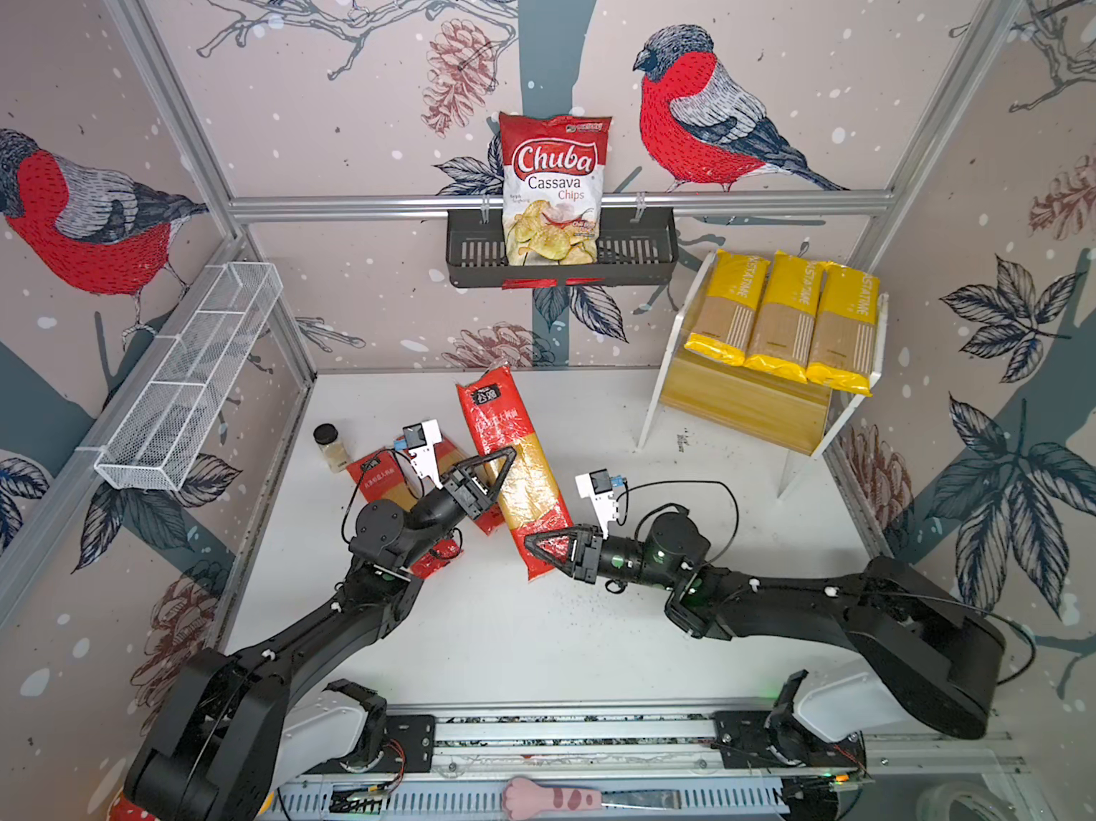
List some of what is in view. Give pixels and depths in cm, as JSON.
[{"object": "wooden two-tier shelf", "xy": [740, 397], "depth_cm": 98.9}, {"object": "Chuba cassava chips bag", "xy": [551, 201], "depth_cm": 87.8}, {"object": "black hanging wire basket", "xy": [639, 246], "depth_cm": 96.2}, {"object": "spice jar black lid", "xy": [325, 434], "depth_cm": 100.1}]
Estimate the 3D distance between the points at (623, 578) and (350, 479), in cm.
60.5
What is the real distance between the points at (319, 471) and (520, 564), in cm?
54.3
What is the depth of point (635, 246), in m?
0.962
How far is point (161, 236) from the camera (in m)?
0.815
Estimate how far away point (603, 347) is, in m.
1.242
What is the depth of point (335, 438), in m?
0.997
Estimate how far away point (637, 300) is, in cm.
115.0
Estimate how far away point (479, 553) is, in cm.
94.6
